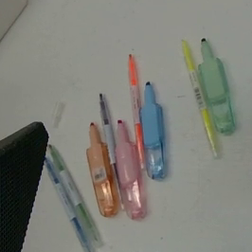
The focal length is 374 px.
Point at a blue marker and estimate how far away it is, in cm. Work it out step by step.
Location: (152, 131)
Opposite edges: (148, 81), (158, 179)
Size in pixels = √((158 − 148)² + (179 − 81)²) = 99 px
True size ≈ 11.4 cm
Distance from the camera = focal length × true size / size in pixels = 374 × 11.4 / 99 = 43.1 cm
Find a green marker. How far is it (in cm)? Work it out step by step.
Location: (215, 88)
Opposite edges: (203, 89), (227, 83)
Size in pixels = √((227 − 203)² + (89 − 83)²) = 25 px
True size ≈ 2.7 cm
Distance from the camera = focal length × true size / size in pixels = 374 × 2.7 / 25 = 40.4 cm
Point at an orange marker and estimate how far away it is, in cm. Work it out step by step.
Location: (101, 170)
Opposite edges: (90, 124), (112, 216)
Size in pixels = √((112 − 90)² + (216 − 124)²) = 95 px
True size ≈ 11.2 cm
Distance from the camera = focal length × true size / size in pixels = 374 × 11.2 / 95 = 44.1 cm
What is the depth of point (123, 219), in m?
0.408
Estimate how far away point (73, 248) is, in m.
0.422
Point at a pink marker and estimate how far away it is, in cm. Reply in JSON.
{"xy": [131, 172], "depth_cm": 41.2}
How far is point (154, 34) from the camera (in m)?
0.471
